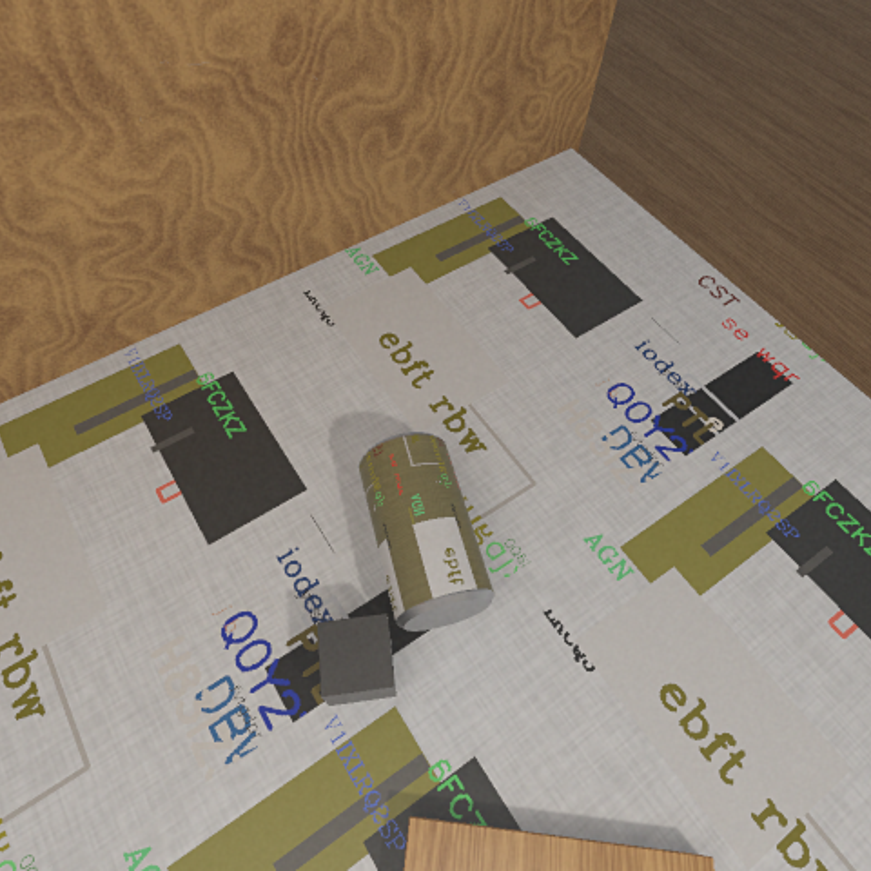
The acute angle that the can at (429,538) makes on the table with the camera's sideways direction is 75 degrees.
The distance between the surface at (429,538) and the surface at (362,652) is 8 centimetres.
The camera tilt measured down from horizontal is 60 degrees.
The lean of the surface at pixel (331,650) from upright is 90 degrees.
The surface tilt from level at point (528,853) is 0 degrees.
